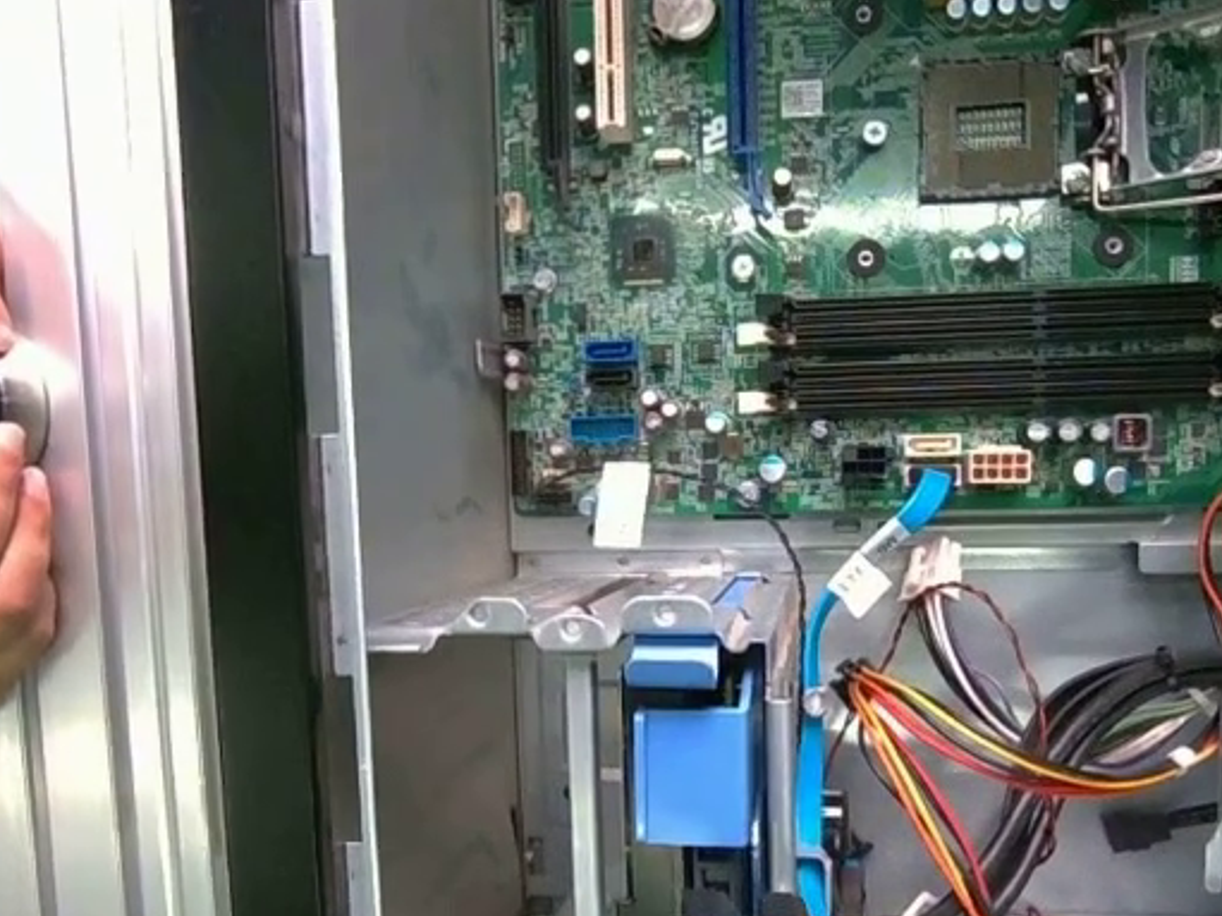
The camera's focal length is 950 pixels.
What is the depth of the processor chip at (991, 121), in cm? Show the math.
Real size ~ 4.1 cm
Endpoints: (991, 63), (991, 197)
Size in pixels = 197 - 63 = 134 px
Distance = focal length * real size / size in pixels = 950 * 4.1 / 134 = 29.1 cm
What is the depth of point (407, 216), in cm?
25.7
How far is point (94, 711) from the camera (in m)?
0.375
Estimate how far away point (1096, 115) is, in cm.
28.6
